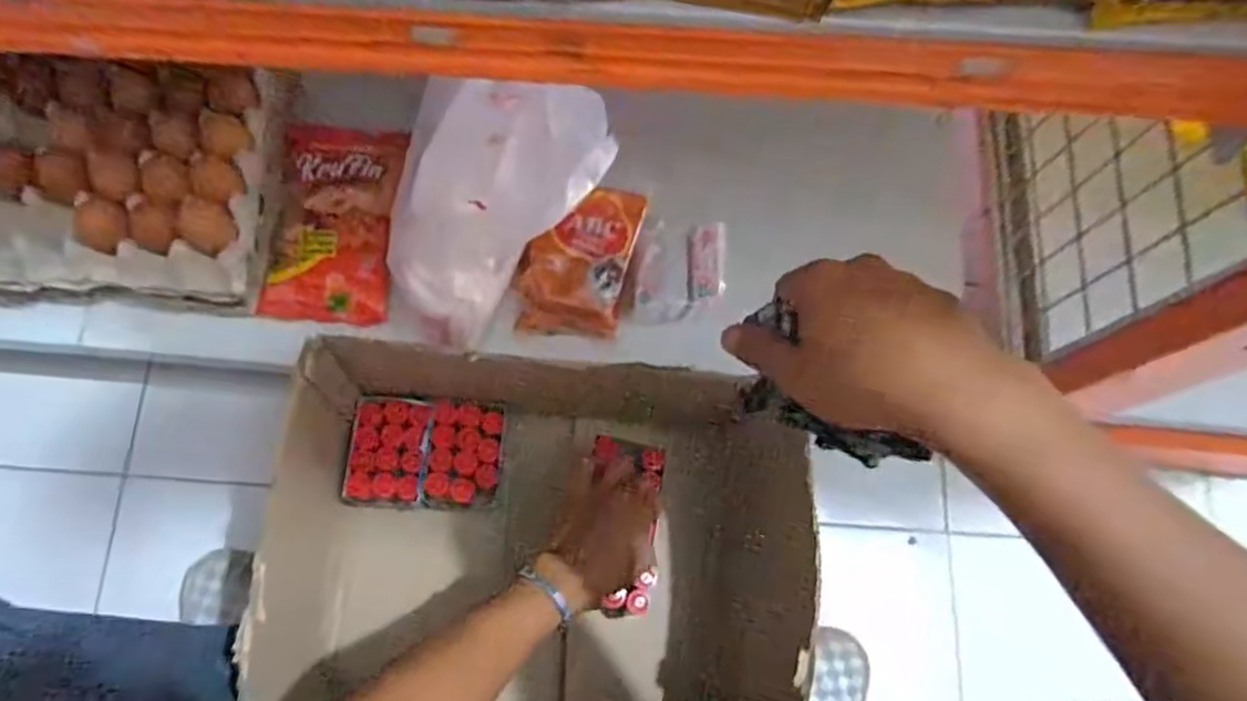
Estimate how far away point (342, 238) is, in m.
0.67
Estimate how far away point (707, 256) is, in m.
0.66
